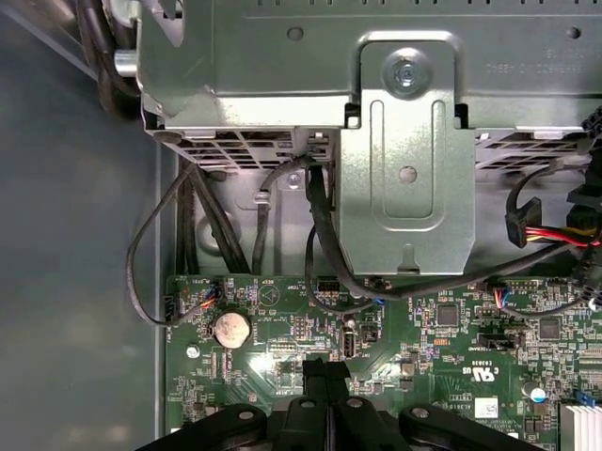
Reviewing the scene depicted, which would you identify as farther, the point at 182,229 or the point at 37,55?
the point at 182,229

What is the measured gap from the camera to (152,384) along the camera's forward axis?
20.5 centimetres

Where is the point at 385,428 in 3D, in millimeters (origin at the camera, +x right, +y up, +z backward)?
(21, -50, -92)

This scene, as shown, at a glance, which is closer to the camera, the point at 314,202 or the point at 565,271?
the point at 314,202

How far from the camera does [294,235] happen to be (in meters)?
0.228

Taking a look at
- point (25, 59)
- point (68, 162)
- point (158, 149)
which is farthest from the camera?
point (158, 149)

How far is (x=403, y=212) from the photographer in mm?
132

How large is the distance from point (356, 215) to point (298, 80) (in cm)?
5.3

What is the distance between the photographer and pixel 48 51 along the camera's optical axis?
0.121 meters

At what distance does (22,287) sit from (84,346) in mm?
42

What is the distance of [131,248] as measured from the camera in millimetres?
176

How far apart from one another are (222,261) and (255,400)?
0.084 meters

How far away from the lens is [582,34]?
0.132 meters

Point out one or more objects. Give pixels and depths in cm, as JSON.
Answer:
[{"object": "coin battery", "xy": [230, 330], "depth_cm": 20.8}, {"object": "metal drive bracket", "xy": [405, 188], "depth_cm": 13.2}]

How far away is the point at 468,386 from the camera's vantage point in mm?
211

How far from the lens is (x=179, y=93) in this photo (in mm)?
99

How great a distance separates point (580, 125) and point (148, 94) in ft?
0.474

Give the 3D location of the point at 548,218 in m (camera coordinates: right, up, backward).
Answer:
(0.148, 0.007, -0.221)
